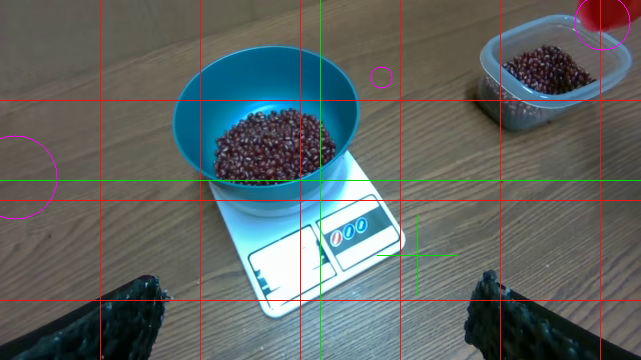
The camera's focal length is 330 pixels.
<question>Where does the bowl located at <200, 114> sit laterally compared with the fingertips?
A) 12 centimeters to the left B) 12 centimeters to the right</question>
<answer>A</answer>
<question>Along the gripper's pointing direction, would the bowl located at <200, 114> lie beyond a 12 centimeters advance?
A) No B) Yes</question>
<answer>B</answer>
